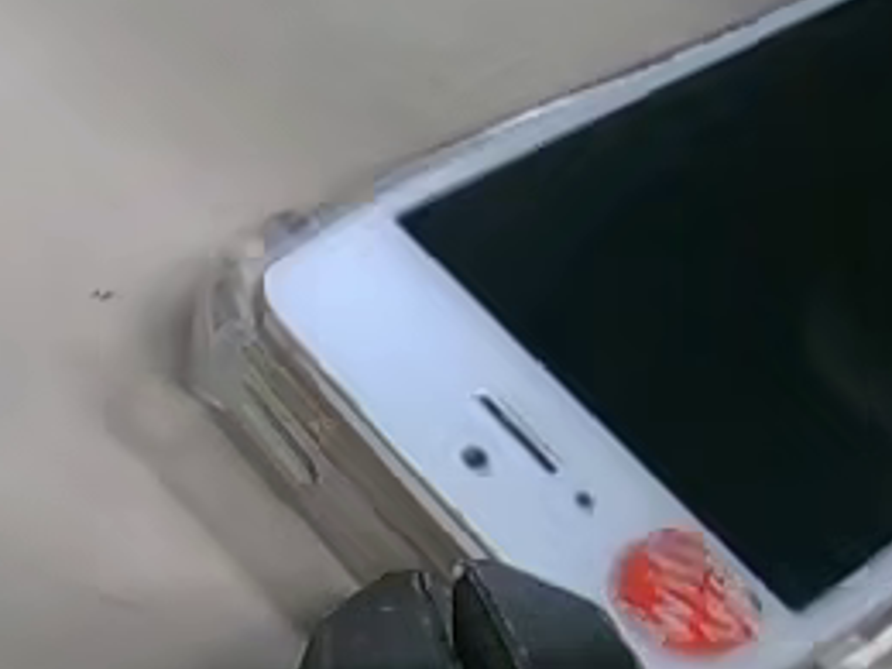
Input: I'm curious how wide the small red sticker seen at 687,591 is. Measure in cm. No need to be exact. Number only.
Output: 1
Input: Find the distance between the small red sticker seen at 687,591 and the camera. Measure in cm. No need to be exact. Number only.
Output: 11
